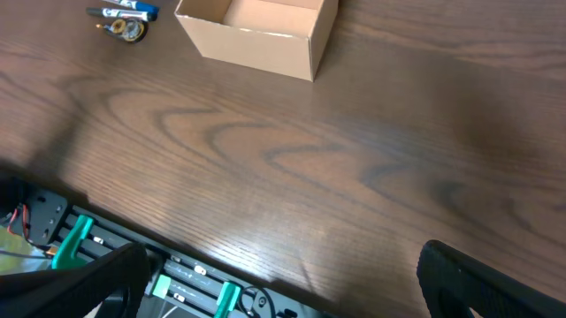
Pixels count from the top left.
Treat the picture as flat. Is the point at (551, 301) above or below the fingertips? below
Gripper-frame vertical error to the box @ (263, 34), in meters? 0.063 meters up
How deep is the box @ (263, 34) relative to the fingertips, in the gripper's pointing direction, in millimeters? 316 millimeters
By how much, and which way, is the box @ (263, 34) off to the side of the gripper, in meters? 0.023 meters to the left
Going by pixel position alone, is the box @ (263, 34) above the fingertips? yes
